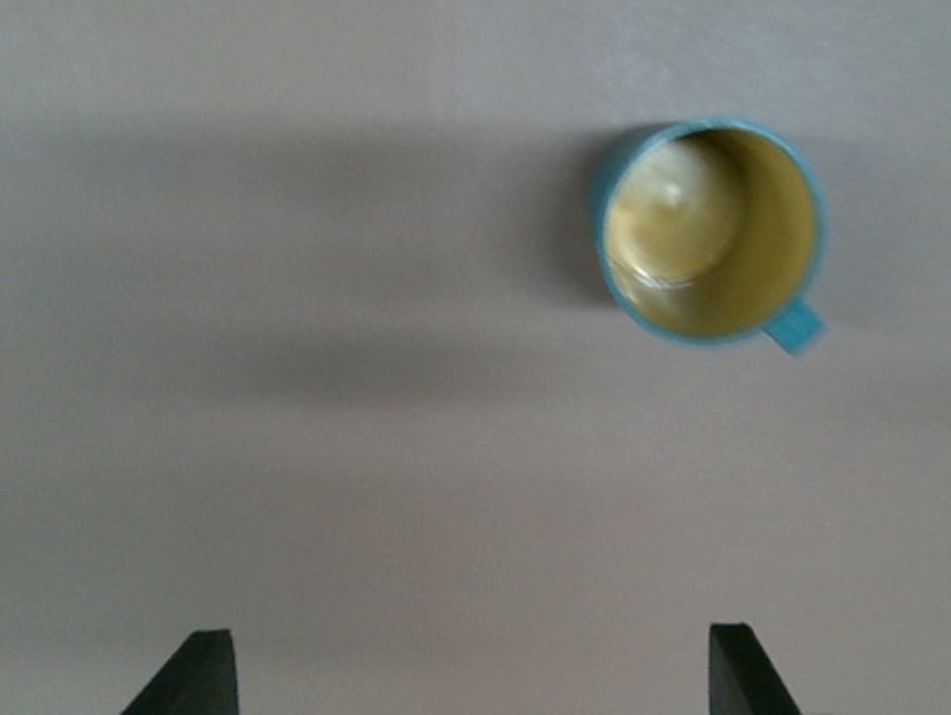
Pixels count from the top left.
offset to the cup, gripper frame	9.9 cm right, 9.2 cm up, 22.8 cm forward
